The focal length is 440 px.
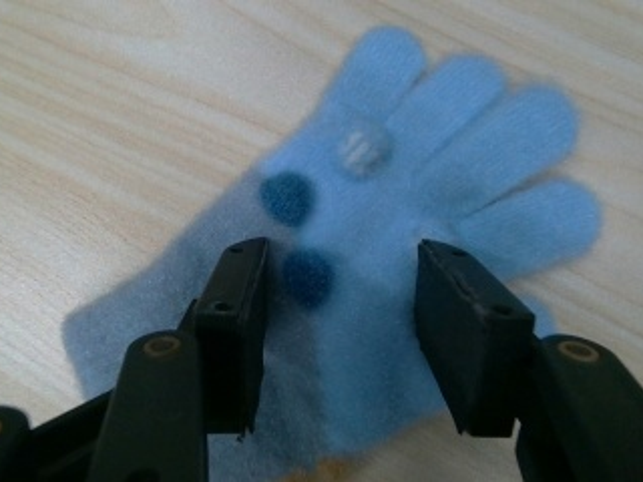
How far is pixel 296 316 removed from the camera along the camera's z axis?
3.60 inches

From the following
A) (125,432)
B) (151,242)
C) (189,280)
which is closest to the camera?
(125,432)

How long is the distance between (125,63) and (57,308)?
0.070 m

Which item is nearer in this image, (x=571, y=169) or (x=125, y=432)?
(x=125, y=432)

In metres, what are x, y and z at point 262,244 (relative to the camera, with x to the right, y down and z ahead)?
(-0.013, 0.001, 0.093)

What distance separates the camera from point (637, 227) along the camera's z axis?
0.111 metres

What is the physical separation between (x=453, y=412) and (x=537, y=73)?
89 millimetres

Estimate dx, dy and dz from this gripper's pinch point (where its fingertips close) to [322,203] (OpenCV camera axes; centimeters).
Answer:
(-0.3, -1.5, -0.8)

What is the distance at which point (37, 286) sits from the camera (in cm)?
11.3

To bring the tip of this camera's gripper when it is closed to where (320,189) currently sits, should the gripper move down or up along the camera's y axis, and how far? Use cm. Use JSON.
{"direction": "up", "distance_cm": 1.9}

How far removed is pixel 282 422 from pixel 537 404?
47mm

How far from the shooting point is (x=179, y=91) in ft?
0.384

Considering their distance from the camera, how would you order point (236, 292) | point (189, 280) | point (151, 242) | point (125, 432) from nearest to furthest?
point (125, 432) < point (236, 292) < point (189, 280) < point (151, 242)

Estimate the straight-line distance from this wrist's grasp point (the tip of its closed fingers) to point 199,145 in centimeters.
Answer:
4.8

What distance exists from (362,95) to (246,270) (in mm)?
58

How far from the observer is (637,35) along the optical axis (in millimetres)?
116

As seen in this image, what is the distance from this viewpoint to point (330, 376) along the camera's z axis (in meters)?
0.093

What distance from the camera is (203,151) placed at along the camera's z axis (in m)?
0.115

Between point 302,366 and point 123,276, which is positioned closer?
point 302,366

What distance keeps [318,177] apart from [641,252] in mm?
82

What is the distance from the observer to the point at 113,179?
0.115 metres

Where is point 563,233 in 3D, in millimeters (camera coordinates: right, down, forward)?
(58, -2, 108)

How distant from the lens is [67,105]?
11.7cm

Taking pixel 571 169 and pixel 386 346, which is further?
pixel 571 169

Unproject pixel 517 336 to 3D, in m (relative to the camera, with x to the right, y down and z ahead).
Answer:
(0.029, 0.014, 0.067)

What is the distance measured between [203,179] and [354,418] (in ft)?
0.228

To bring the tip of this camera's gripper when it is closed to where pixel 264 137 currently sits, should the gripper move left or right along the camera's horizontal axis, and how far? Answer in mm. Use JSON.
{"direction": "left", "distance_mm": 18}
